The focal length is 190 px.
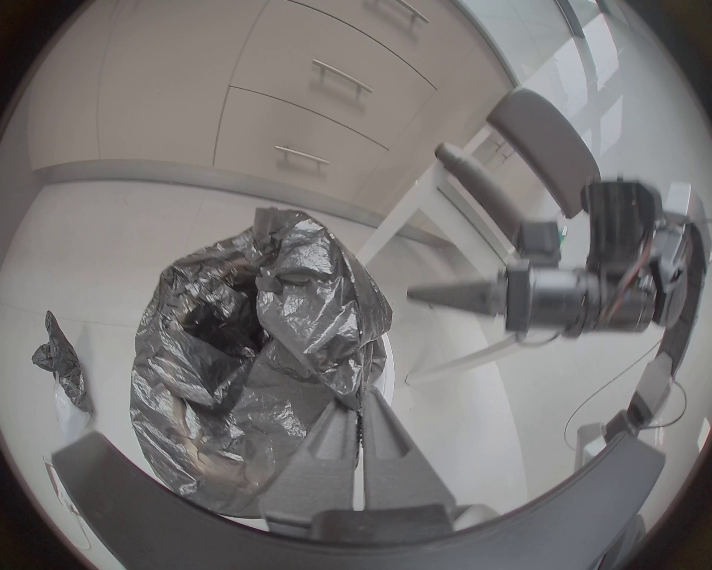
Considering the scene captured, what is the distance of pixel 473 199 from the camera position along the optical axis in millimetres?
225

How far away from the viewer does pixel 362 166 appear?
538 millimetres

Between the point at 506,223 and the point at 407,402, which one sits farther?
the point at 407,402

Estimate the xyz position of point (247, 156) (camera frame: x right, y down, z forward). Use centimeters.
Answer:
(-29.3, -34.7, 41.1)

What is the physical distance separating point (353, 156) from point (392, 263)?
442 millimetres

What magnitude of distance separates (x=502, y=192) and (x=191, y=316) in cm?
36.0

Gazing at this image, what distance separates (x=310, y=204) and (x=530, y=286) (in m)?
0.715

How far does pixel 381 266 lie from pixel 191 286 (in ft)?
2.161

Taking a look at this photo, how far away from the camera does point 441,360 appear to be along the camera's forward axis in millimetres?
650

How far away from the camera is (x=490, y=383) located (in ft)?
2.435

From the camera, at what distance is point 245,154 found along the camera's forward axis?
404 millimetres

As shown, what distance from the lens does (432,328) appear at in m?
0.719

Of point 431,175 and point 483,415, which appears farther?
point 483,415

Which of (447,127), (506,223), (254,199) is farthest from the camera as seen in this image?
(254,199)

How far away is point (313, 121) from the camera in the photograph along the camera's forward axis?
1.256 ft

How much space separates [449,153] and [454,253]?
1.056 m

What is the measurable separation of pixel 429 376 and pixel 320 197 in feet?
2.210

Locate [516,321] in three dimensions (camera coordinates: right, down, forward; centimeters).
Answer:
(10.5, 2.3, 10.2)

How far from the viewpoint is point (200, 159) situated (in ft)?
1.190

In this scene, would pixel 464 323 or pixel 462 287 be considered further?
pixel 464 323

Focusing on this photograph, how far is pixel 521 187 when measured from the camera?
2.316ft

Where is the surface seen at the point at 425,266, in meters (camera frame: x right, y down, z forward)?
(0.350, -0.097, 0.942)

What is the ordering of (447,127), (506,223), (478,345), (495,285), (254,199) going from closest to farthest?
(495,285) < (506,223) < (447,127) < (254,199) < (478,345)
